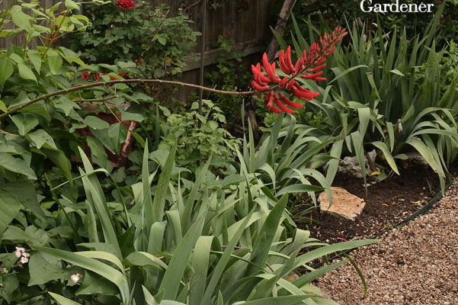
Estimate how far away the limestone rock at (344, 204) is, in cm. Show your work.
Edge pixels: (319, 195), (363, 210)
Real size ≈ 26.2 cm
Size in the image = √((363 - 319)² + (210 - 195)²) = 46 px
Focal length ≈ 600 px
Depth = focal length · real size / size in the image = 600 · 26.2 / 46 = 341.7 cm
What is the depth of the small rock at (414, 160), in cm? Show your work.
Edge pixels: (400, 164), (427, 162)
Real size ≈ 17.4 cm
Size in the image = √((427 - 400)² + (164 - 162)²) = 27 px
Depth = focal length · real size / size in the image = 600 · 17.4 / 27 = 386.7 cm
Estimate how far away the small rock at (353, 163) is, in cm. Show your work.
Edge pixels: (337, 169), (375, 160)
Real size ≈ 24.0 cm
Size in the image = √((375 - 337)² + (169 - 160)²) = 39 px
Depth = focal length · real size / size in the image = 600 · 24.0 / 39 = 369.2 cm
